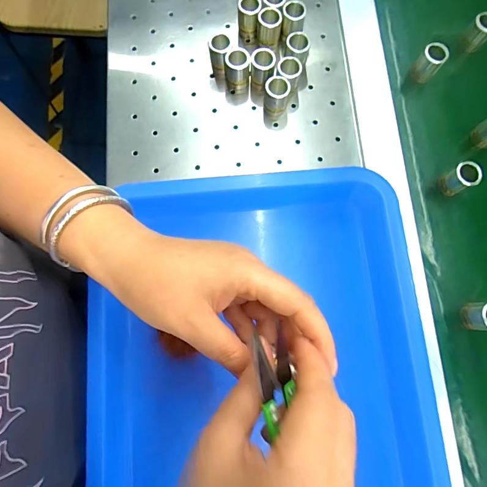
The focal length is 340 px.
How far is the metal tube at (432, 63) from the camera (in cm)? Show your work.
Endpoints: (443, 43), (414, 82)
Actual size ~ 4.8 cm
Size in pixels = sqrt((443 - 414)**2 + (82 - 43)**2) = 49 px
Distance = focal length * actual size / size in pixels = 340 * 4.8 / 49 = 33.3 cm
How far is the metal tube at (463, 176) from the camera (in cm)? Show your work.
Endpoints: (438, 186), (481, 168)
Actual size ~ 4.4 cm
Size in pixels = sqrt((481 - 438)**2 + (186 - 168)**2) = 47 px
Distance = focal length * actual size / size in pixels = 340 * 4.4 / 47 = 31.8 cm
